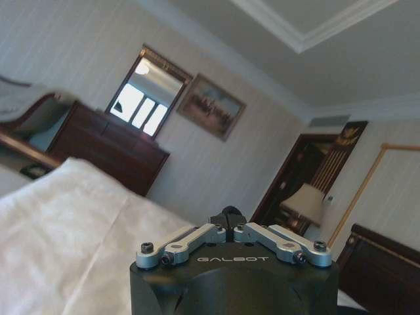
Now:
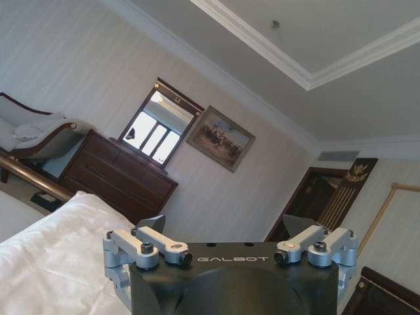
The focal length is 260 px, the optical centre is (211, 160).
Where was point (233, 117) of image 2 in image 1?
[223, 84]
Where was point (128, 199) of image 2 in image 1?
[120, 171]
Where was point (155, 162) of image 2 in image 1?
[145, 134]
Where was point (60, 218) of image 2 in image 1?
[53, 179]
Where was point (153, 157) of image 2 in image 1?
[143, 130]
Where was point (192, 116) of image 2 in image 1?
[181, 85]
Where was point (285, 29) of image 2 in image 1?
out of view
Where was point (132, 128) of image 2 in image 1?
[119, 102]
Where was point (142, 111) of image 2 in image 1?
[128, 82]
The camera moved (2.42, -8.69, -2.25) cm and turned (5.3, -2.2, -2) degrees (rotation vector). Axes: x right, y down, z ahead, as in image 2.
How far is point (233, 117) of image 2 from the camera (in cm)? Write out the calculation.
Same point in image 1: (223, 84)
Lens distortion: small
With the camera's turn undone = (223, 84) rotated by (-5.3, 2.2, 2) degrees = (235, 110)
Disparity in y = 110 - 117 = -7 px, too small to triangulate
Estimated depth ≈ 359.8 cm
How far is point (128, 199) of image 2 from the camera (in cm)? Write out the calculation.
Same point in image 1: (120, 171)
Lens distortion: small
With the camera's turn undone = (120, 171) rotated by (-5.3, 2.2, 2) degrees = (130, 192)
Disparity in y = 192 - 199 = -7 px, too small to triangulate
Estimated depth ≈ 293.3 cm
